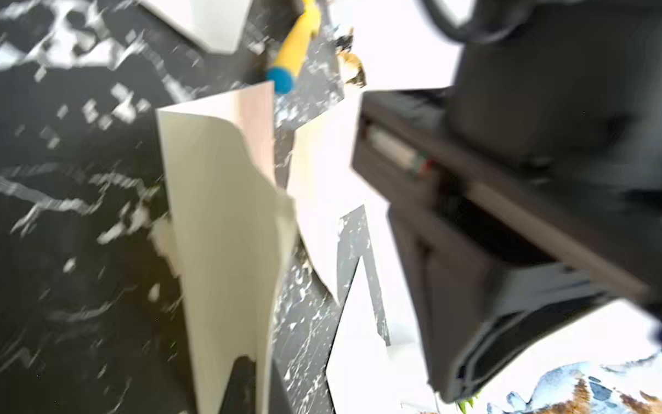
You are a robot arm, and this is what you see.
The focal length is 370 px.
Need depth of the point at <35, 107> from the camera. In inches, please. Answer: Maybe 4.0 inches.
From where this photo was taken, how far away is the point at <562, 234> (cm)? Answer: Around 10.0 centimetres.
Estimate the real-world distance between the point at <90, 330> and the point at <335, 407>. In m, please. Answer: Best guess: 0.291 metres.
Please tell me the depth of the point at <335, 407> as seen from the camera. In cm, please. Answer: About 36.6 centimetres from the camera.
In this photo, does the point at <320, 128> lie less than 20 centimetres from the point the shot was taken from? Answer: no
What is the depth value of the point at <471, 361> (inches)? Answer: It's roughly 5.1 inches from the lens.
